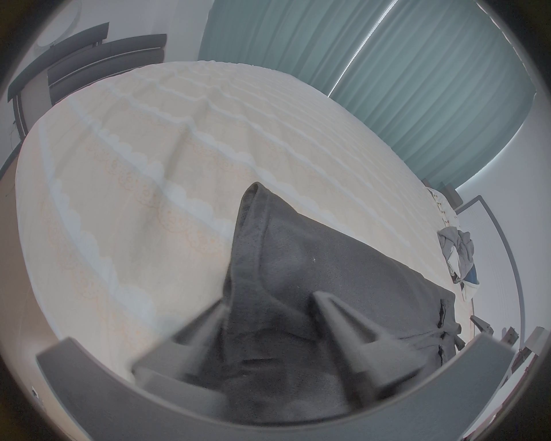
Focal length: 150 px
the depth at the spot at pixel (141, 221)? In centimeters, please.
Around 8.2cm.

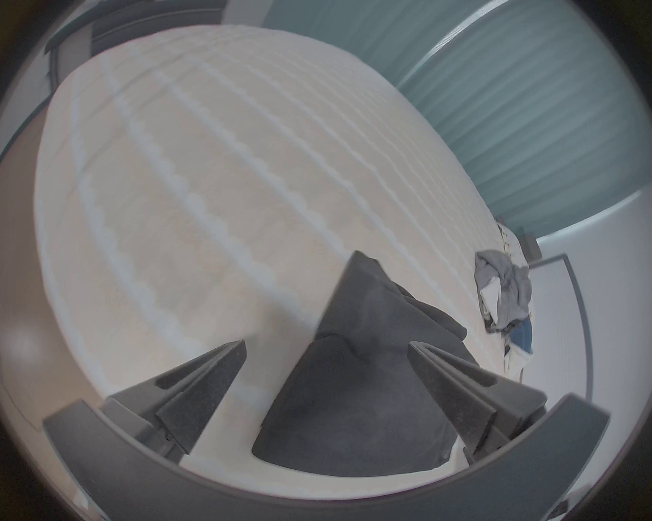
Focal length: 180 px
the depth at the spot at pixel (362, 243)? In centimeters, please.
Around 20.2cm.

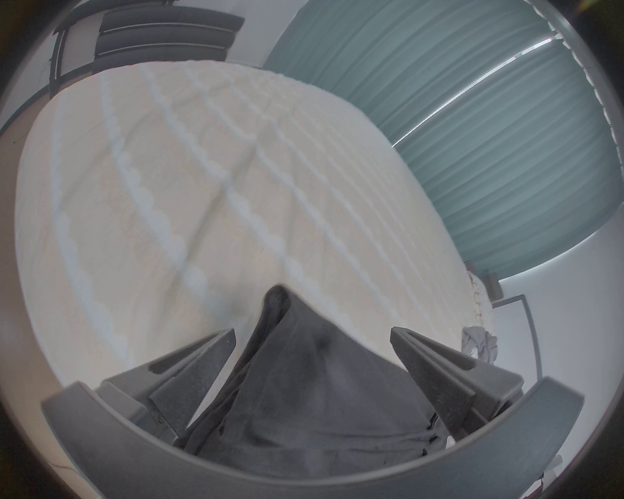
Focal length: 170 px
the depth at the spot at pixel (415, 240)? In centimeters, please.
Around 42.3cm.

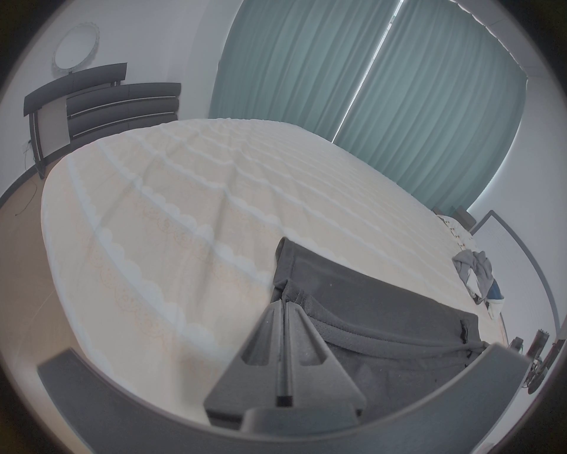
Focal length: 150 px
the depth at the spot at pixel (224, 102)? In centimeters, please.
Around 151.1cm.

